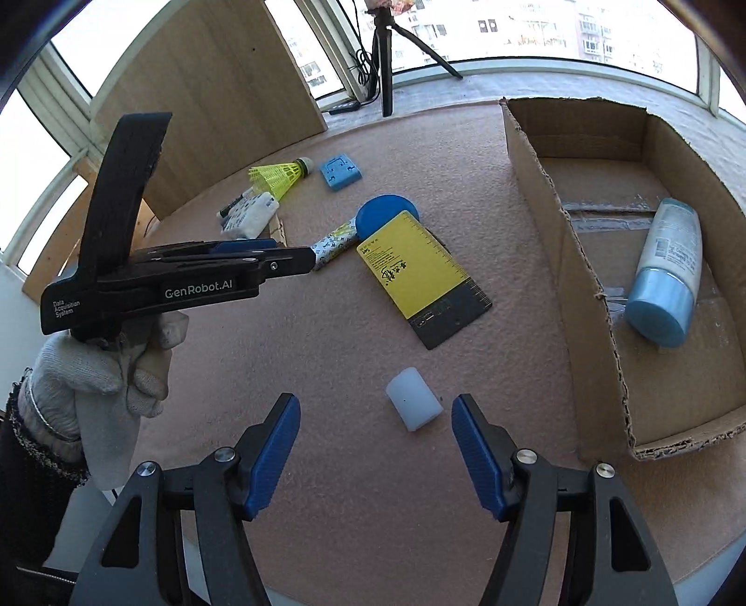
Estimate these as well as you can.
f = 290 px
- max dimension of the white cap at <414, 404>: 31 mm.
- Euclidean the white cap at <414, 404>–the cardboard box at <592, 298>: 101 mm.
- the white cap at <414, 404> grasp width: 21 mm.
